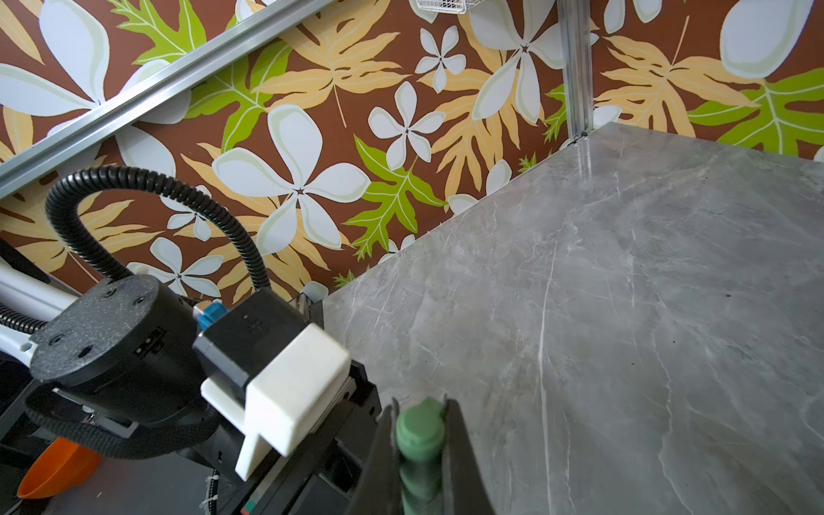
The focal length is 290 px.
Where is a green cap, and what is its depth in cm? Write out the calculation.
Location: (419, 430)
Endpoints: (396, 432), (444, 428)
Apparent size = sqrt((444 - 396)^2 + (432 - 428)^2) = 48 px
Physical size: about 1.3 cm
Distance from the camera = focal length * physical size / apparent size = 290 * 1.3 / 48 = 7.9 cm
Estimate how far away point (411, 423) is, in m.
0.080
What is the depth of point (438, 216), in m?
0.675
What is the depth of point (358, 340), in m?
0.486
